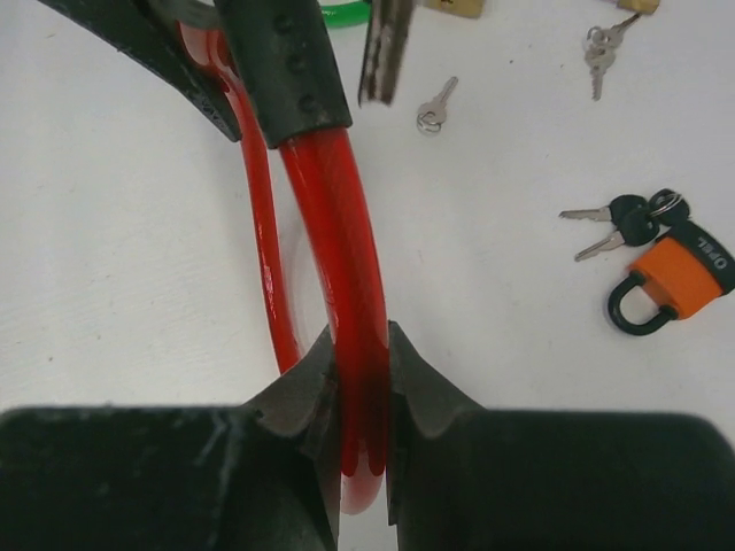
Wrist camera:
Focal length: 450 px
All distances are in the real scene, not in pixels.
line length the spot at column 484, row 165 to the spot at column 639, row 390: 16.2 cm.
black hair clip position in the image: Black hair clip not visible.
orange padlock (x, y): column 672, row 276
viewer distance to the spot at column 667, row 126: 29.8 cm.
